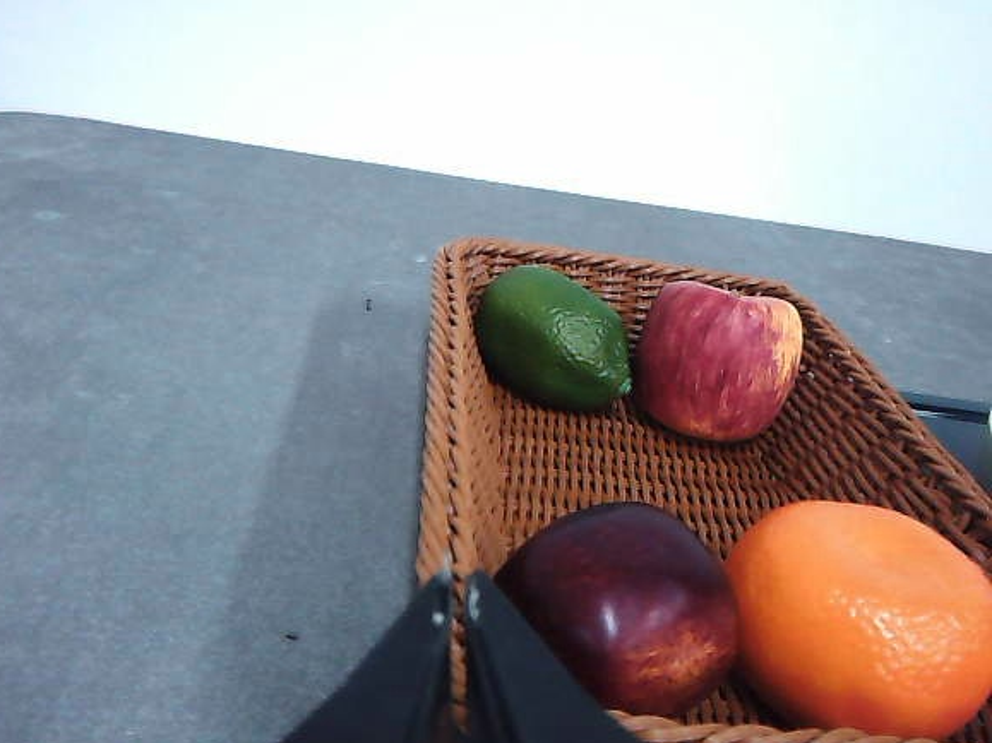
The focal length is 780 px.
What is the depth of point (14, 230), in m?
0.472
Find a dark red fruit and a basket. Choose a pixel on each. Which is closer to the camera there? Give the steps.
Dark red fruit: pixel (626, 605), depth ≈ 19.8 cm
Basket: pixel (531, 459), depth ≈ 33.9 cm
Comparison: 19.8 < 33.9
Closer to the camera: dark red fruit
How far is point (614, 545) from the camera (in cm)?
21.0
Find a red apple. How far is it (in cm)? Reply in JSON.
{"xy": [720, 358], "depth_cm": 33.2}
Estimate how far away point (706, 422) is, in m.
0.343
